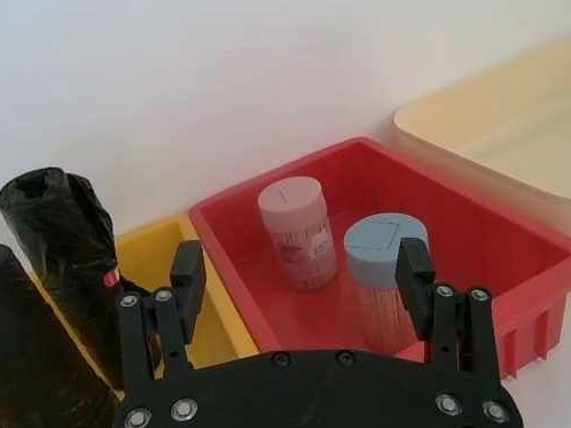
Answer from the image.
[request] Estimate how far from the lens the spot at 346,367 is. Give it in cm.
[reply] Roughly 10.9 centimeters from the viewpoint.
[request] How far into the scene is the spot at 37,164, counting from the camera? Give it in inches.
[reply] Somewhere near 12.7 inches.
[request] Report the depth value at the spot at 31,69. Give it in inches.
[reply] About 11.9 inches.
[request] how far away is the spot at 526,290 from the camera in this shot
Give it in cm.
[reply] About 23.0 centimeters.
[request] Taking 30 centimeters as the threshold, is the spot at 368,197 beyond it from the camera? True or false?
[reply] True.
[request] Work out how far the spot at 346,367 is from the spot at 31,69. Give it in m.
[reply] It comes to 0.301 meters.
